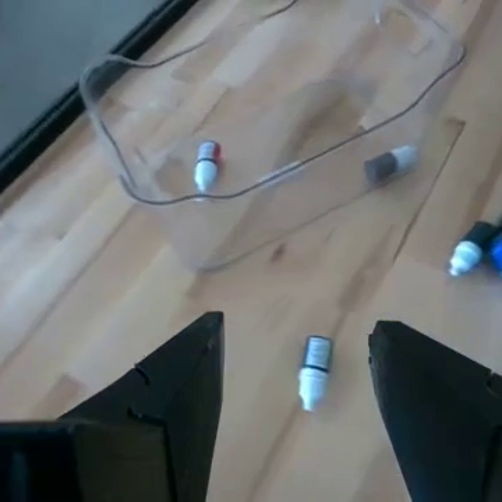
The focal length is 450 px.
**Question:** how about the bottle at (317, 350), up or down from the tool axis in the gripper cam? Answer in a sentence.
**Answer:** In the camera picture, the jaws need to travel toward the bottle at (317, 350) by going down.

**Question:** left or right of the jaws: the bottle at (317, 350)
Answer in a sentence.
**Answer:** The lateral correction needed for the bottle at (317, 350) is to the right.

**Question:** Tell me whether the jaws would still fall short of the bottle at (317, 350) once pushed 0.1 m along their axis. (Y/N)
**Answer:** Y

